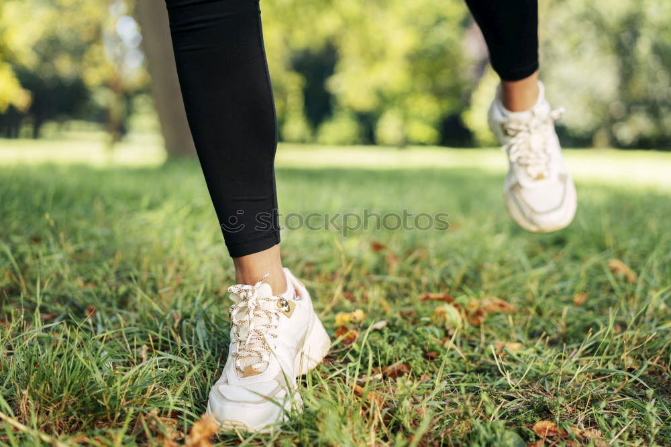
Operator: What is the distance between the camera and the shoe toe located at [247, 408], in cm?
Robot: 69.4 centimeters
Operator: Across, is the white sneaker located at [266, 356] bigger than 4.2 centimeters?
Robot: Yes
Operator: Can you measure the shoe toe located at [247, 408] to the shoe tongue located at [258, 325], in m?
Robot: 0.108 meters
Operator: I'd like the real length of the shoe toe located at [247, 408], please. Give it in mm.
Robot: 93 millimeters
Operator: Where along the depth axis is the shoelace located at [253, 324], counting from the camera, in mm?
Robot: 761 millimeters
